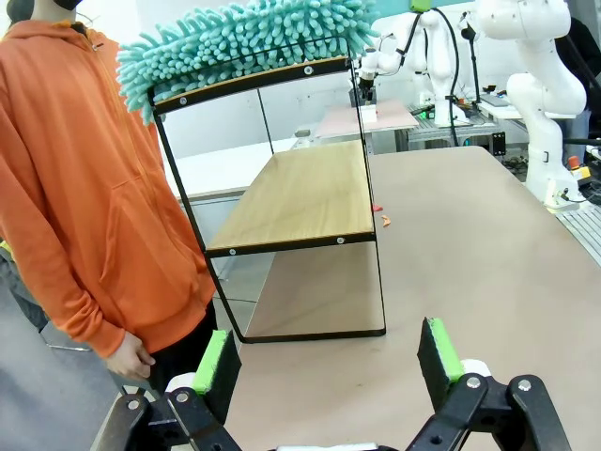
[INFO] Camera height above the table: 341 mm
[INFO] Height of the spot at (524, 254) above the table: 0 mm
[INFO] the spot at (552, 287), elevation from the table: 0 mm
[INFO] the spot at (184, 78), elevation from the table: 356 mm
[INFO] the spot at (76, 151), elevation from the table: 314 mm
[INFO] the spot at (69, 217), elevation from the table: 224 mm
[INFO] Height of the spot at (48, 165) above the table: 313 mm
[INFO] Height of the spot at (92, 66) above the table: 447 mm
